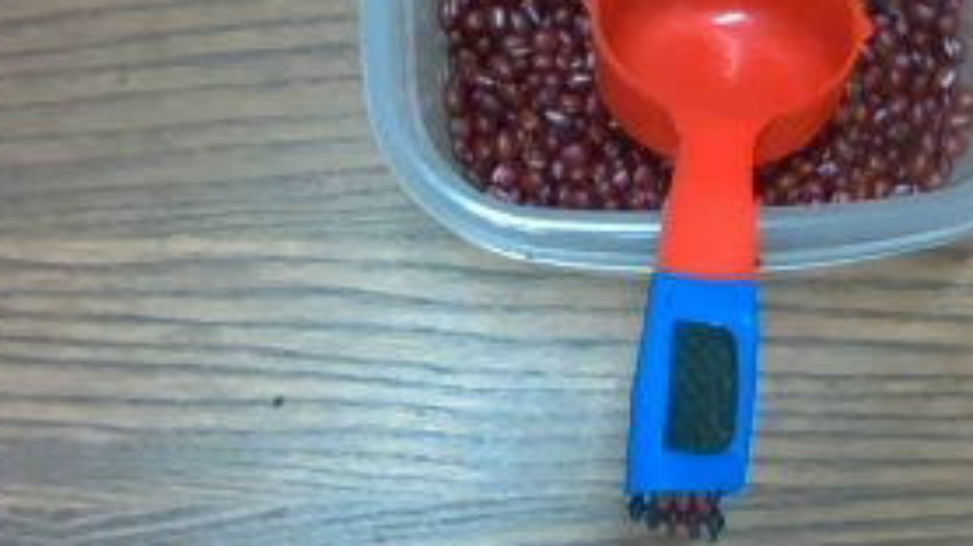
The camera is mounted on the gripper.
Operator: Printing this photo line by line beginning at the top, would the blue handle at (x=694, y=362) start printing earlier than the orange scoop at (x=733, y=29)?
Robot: No.
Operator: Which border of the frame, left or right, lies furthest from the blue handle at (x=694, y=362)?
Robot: Left.
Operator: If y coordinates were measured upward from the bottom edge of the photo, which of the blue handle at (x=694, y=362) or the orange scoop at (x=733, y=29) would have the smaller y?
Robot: The blue handle.
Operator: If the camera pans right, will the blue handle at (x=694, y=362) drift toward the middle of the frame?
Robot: Yes.
